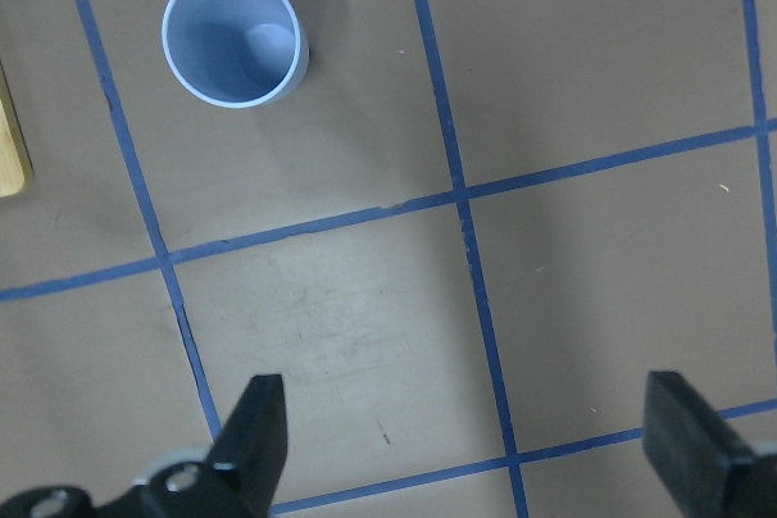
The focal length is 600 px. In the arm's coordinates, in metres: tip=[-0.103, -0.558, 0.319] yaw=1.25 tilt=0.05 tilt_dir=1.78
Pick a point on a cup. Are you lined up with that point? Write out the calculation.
Cup: at (235, 42)
Where the gripper would land: (426, 218)
Error right in the picture ~ -0.135 m
Error up in the picture ~ 0.131 m
Picture right, in the arm's axes = (cos(yaw), sin(yaw)) = (cos(1.25), sin(1.25)) = (0.315, 0.949)
Picture up, in the arm's axes = (-sin(yaw), cos(yaw)) = (-0.949, 0.315)
Move = error right * picture right + error up * picture up = -0.135 * (0.315, 0.949) + 0.131 * (-0.949, 0.315) = (-0.167, -0.087) m
Goal = tip + move = (-0.103, -0.558) + (-0.167, -0.087) = (-0.270, -0.645) m
Length of the move = sqrt((-0.167)**2 + (-0.087)**2) = 0.188 m
Lined up (within 0.02 m)? 0.188 >= 0.02, so no
